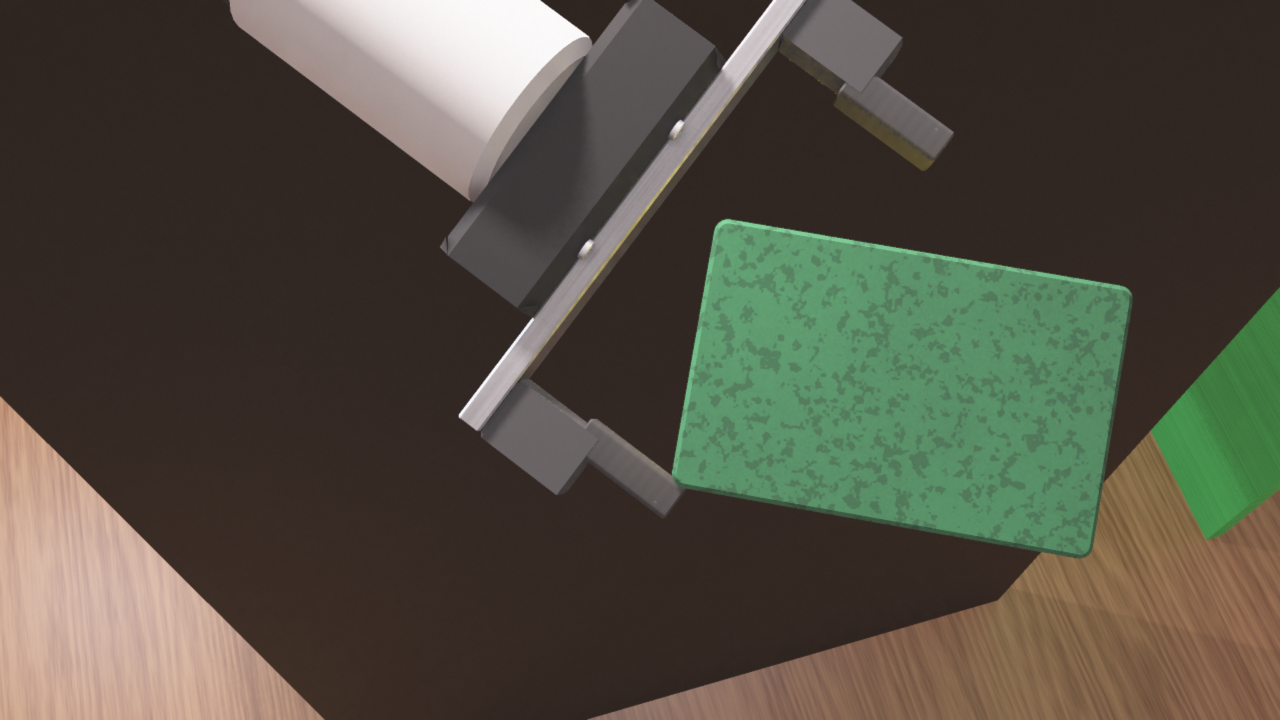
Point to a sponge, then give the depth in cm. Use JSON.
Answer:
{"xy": [903, 388], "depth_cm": 28.2}

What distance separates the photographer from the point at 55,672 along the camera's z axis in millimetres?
1365

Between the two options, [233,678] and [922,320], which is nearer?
[922,320]

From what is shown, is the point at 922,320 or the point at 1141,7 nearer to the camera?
the point at 922,320

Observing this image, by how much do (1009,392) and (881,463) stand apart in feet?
0.104

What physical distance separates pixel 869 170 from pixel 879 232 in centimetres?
5.6

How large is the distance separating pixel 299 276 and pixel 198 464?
0.514ft

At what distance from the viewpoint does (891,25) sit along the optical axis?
46.1 centimetres

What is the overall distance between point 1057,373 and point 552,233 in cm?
11.5

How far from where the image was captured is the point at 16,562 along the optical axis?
1.418 metres

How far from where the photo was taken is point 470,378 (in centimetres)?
60.6

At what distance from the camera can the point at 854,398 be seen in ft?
0.927

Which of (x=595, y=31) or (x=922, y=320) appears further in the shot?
(x=595, y=31)

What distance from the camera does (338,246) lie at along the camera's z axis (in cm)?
48.3

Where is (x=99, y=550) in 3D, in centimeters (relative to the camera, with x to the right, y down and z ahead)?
(-59.3, 20.9, 142.5)

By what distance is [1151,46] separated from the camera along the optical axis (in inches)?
20.53

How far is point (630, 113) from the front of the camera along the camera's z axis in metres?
0.292

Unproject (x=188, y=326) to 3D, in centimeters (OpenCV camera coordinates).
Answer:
(-17.4, -1.3, 50.2)
